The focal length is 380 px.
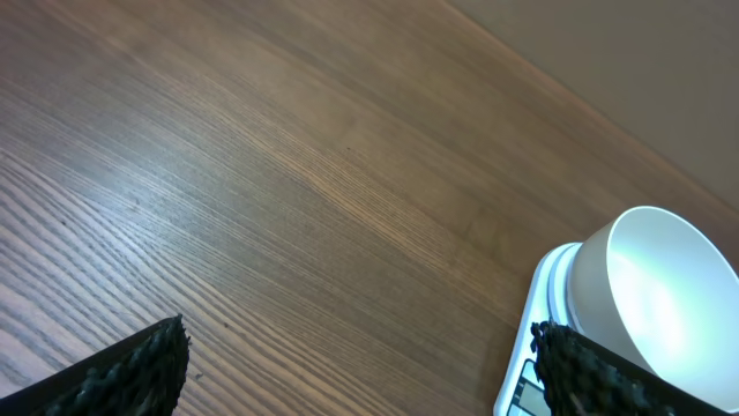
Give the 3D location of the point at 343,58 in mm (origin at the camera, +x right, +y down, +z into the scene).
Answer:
(-31, -172, 427)

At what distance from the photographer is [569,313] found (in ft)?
1.097

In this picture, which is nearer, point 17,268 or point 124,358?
point 124,358

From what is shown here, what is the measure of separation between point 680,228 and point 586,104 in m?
0.268

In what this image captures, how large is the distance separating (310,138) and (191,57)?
13.9 centimetres

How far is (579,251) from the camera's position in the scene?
34.6 cm

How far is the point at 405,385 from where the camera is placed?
305 mm

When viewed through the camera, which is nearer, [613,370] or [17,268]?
[613,370]

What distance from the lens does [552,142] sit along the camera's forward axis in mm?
491

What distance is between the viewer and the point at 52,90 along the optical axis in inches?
12.04

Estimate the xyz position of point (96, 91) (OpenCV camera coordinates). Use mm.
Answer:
(-235, -100, 317)

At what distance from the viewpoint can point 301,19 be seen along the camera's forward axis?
43.1cm

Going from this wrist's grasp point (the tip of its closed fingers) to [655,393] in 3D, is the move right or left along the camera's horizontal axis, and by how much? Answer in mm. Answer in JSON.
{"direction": "right", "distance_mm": 49}

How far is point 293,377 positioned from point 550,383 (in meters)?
0.228

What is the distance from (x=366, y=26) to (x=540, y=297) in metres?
0.370

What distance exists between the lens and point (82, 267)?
26.4 centimetres

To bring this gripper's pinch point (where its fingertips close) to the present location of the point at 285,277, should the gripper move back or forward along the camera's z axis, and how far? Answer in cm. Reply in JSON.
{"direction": "forward", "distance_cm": 21.3}

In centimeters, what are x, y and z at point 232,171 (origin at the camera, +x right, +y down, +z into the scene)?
(-12.1, -3.3, 33.0)

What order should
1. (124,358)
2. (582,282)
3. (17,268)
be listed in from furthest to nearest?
1. (582,282)
2. (17,268)
3. (124,358)

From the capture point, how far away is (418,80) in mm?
455

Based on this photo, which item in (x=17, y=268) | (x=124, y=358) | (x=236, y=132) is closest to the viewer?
(x=124, y=358)

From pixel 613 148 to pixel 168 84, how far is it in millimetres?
567

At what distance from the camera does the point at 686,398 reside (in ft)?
0.202

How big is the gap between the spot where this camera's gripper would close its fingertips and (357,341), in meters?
0.225

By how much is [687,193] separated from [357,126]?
0.511 metres

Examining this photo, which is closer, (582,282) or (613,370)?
(613,370)

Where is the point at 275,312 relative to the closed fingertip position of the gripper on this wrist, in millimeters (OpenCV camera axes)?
(-74, 48, 200)
